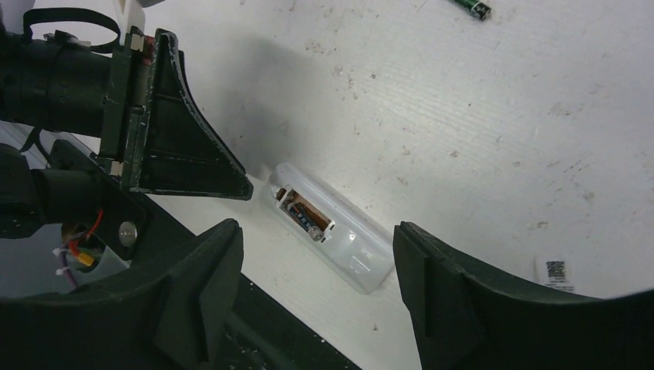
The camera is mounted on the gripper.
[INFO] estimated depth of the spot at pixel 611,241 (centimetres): 22
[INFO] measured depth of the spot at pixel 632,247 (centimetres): 21
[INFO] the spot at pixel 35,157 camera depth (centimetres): 46
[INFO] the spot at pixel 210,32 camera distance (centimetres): 36
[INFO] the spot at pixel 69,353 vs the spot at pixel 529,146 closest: spot at pixel 69,353
